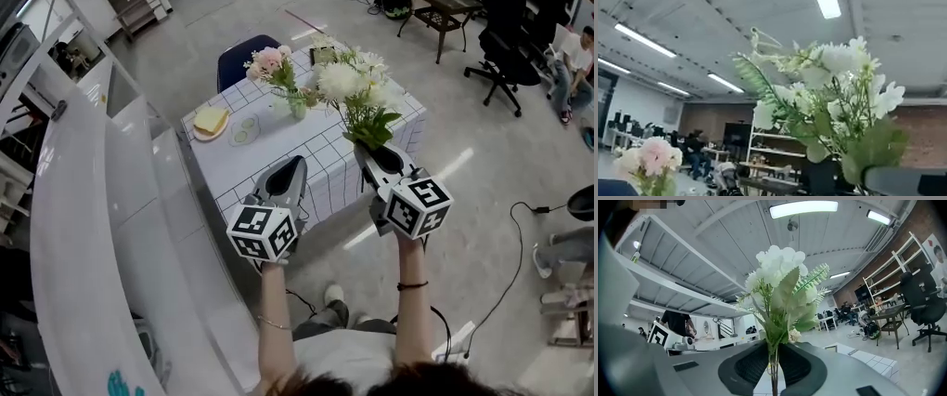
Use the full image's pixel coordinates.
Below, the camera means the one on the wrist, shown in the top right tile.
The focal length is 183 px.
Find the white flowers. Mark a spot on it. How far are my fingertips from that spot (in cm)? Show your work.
Where the fingertips would meet: pixel (797, 194), depth ≈ 11.0 cm
White flowers: pixel (833, 96), depth ≈ 23.4 cm
Ahead = object depth - fingertip depth = 23.4 - 11.0 = 12.4 cm
Right of the fingertips ≈ 5.5 cm
Down from the fingertips ≈ -7.0 cm
Straight-line distance = sqrt(ahead^2 + right^2 + down^2) = sqrt(12.4^2 + 5.5^2 + (-7.0)^2) = 15.3 cm
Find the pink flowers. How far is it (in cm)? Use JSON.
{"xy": [649, 164], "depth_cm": 31.6}
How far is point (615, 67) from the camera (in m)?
3.879
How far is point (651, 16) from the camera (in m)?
2.499
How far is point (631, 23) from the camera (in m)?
2.807
